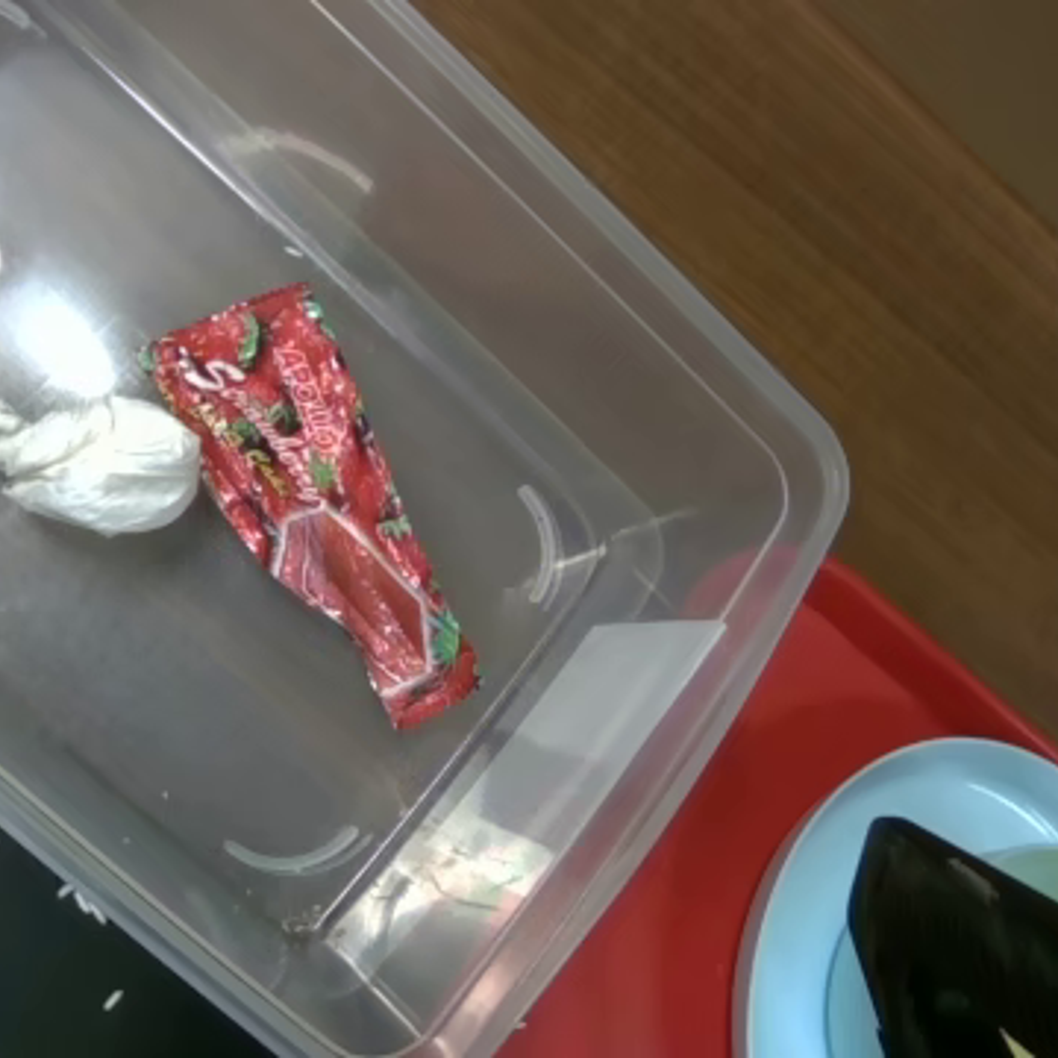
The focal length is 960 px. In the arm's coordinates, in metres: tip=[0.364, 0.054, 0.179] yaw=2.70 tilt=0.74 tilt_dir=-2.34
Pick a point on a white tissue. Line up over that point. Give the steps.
White tissue: at (98, 465)
Where the gripper would land: (212, 796)
Gap right in the image ≈ -0.036 m
Gap up in the image ≈ 0.084 m
Image right, in the arm's axes = (cos(yaw), sin(yaw)) = (cos(2.70), sin(2.70)) = (-0.904, 0.427)
Image up, in the arm's axes = (-sin(yaw), cos(yaw)) = (-0.427, -0.904)
Move = gap right * image right + gap up * image up = -0.036 * (-0.904, 0.427) + 0.084 * (-0.427, -0.904) = (-0.003, -0.091) m
New position = tip + move = (0.364, 0.054) + (-0.003, -0.091) = (0.361, -0.037) m
Length of the move = sqrt((-0.003)^2 + (-0.091)^2) = 0.091 m
Lined up already (within 0.02 m)? 0.091 >= 0.02, so no
